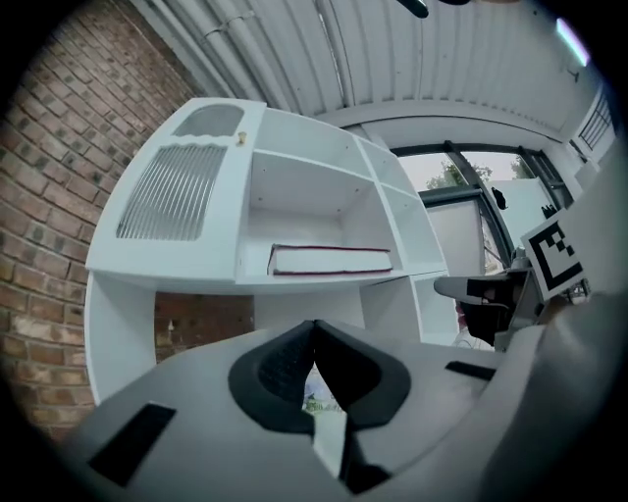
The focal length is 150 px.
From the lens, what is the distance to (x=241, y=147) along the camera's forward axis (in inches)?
12.09

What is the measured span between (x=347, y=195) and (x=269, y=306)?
0.834 metres

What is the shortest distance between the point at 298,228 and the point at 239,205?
34.3cm

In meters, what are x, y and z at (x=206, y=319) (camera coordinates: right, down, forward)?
(-0.530, 0.343, 0.591)

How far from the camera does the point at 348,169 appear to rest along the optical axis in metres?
0.620

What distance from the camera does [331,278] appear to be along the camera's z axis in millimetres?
279

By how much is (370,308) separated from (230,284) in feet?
1.539

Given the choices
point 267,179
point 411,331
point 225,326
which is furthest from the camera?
point 225,326

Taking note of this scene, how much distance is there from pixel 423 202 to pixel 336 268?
53.39 inches

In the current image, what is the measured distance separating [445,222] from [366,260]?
4.885ft

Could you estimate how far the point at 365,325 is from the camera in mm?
516

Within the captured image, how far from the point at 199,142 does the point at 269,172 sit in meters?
0.208

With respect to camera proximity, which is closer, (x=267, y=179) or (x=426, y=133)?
(x=267, y=179)

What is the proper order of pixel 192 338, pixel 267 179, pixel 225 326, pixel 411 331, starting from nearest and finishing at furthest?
1. pixel 411 331
2. pixel 267 179
3. pixel 192 338
4. pixel 225 326

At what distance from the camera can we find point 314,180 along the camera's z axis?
1.513ft

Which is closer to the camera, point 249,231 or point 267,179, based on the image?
point 267,179

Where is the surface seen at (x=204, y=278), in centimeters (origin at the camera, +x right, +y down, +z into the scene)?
(-16.6, 4.5, 19.1)

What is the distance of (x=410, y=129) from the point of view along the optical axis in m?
1.211

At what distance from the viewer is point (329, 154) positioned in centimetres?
68.3

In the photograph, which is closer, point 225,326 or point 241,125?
point 241,125

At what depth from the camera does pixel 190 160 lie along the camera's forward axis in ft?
0.832

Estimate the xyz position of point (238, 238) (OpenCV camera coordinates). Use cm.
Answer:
(-13.6, -1.9, 24.9)

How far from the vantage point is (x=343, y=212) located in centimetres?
64.3
